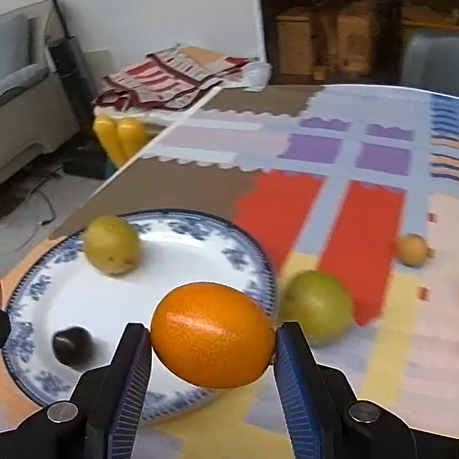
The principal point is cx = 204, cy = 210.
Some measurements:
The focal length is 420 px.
xyz of the green apple relative to the camera, in inches, axes x right, y down, z forward.
(2.4, 1.9, 9.5)
Tell me the x, y and z of the dark plum as seen from the camera, in inches, with x right, y down, z forward.
(-3.7, 3.2, 10.2)
